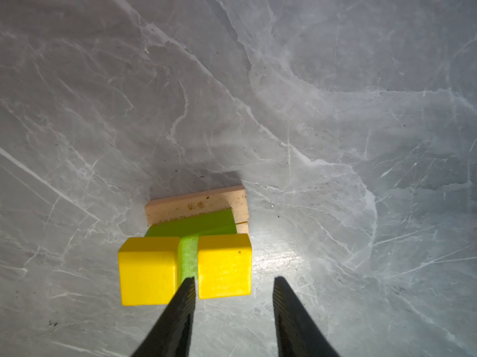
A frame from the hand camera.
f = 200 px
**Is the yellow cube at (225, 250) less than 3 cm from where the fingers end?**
Yep.

